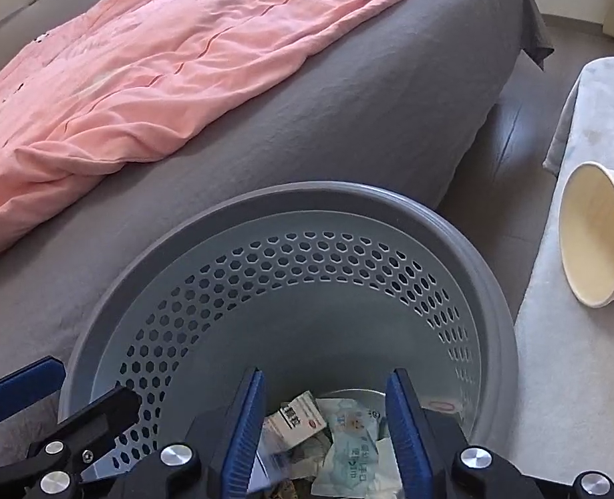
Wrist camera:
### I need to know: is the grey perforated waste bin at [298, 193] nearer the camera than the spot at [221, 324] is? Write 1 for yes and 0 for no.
1

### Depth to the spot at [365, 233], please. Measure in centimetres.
27.7 centimetres.

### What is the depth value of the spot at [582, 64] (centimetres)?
Close to 120.9 centimetres.

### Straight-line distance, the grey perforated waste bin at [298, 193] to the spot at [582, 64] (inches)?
That's roughly 61.9 inches.

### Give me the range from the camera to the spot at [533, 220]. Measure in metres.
Maybe 0.837 metres.

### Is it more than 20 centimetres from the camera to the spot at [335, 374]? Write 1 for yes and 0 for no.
1

